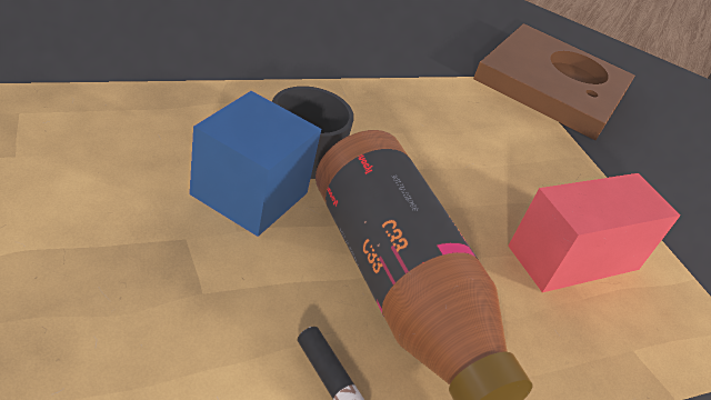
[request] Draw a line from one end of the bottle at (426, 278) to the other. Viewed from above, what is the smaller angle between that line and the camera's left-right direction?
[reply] 67°.
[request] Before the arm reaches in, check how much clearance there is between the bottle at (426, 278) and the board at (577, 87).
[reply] 0.160 m.
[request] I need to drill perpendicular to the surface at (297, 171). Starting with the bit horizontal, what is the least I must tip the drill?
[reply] 0°.
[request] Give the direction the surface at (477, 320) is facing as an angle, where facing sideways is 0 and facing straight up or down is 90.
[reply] 68°.
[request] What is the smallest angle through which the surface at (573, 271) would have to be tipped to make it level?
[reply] 90°.
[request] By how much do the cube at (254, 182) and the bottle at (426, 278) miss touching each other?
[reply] 0.006 m.
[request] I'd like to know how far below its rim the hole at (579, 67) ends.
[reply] 0.011 m.
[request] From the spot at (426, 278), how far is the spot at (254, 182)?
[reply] 0.094 m.
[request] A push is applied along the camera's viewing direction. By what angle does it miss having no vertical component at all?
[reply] 41°.
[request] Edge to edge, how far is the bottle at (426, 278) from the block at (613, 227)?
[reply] 0.051 m.
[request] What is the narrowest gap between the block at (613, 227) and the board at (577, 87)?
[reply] 0.094 m.
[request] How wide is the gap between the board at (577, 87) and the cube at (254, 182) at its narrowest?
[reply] 0.192 m.
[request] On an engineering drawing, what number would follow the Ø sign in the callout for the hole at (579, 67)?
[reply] 0.046 m.
